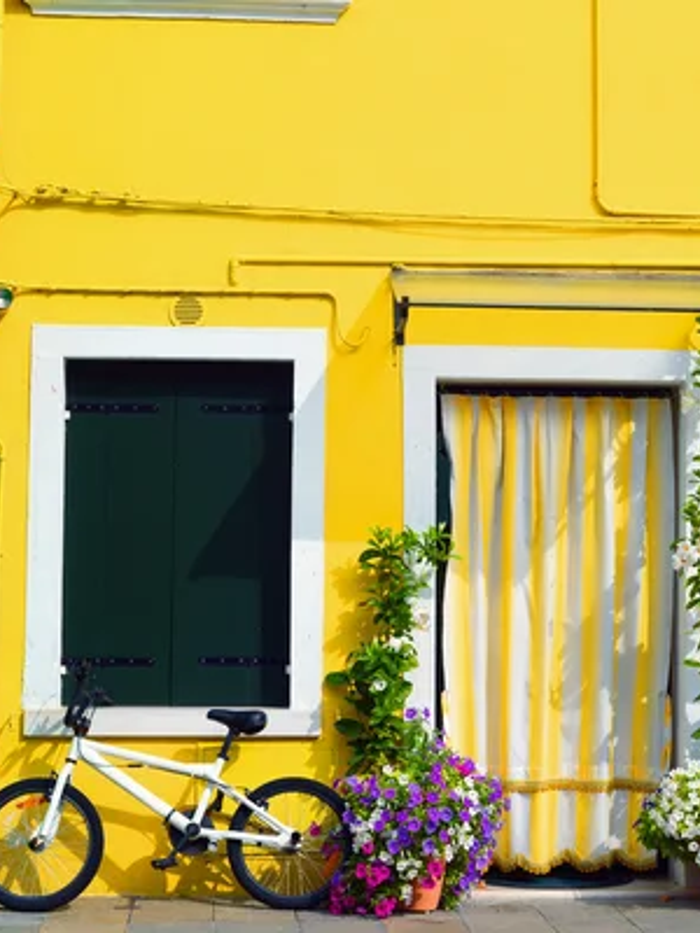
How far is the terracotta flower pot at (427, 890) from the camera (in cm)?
922.7
